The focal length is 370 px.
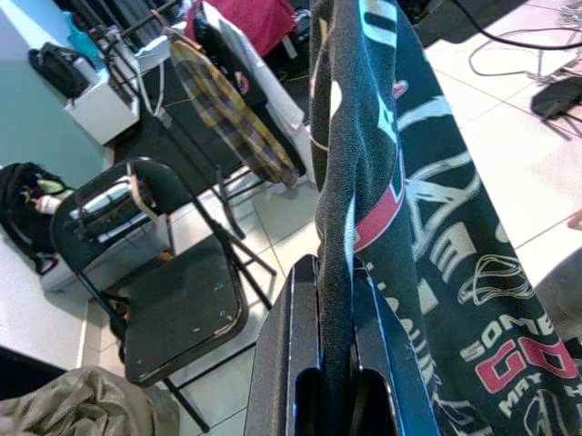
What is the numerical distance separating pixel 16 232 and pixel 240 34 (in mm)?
1046

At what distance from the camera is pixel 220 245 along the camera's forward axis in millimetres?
1076

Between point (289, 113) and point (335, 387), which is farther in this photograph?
point (289, 113)

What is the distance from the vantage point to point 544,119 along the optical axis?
136.6 cm

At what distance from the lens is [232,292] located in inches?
37.11

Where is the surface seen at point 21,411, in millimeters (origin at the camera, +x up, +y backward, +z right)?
(-477, -894, -665)

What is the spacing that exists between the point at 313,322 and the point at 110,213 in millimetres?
990

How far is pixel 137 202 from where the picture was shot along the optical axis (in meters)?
0.937

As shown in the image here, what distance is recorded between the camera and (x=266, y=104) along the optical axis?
4.258 feet

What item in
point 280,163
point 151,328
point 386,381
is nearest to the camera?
point 386,381

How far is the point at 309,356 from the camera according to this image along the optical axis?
66 mm

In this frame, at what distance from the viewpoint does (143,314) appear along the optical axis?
1.016 metres

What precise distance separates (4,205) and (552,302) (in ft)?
5.090

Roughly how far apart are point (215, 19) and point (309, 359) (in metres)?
1.316

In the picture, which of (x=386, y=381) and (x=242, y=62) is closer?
(x=386, y=381)

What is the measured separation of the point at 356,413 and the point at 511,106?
68.63 inches

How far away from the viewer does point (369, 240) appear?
105 millimetres

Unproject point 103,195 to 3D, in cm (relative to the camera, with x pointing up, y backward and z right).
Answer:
(5.6, -94.7, -49.2)

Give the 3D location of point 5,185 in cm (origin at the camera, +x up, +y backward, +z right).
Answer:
(11.1, -127.2, -100.4)

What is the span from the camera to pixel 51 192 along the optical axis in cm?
136.6

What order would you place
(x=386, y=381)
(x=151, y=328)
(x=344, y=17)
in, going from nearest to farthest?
(x=386, y=381), (x=344, y=17), (x=151, y=328)

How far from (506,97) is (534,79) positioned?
143 mm

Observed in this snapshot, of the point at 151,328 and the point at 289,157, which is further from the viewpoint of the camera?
the point at 289,157
